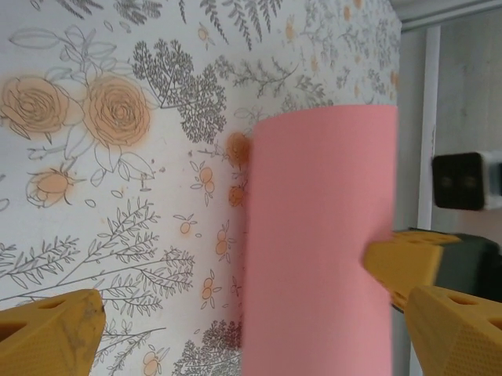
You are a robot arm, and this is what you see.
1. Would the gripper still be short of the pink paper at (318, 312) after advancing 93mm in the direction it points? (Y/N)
N.
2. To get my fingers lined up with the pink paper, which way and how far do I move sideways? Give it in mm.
Right 40mm.
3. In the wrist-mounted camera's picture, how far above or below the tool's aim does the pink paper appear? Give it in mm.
Down 78mm.
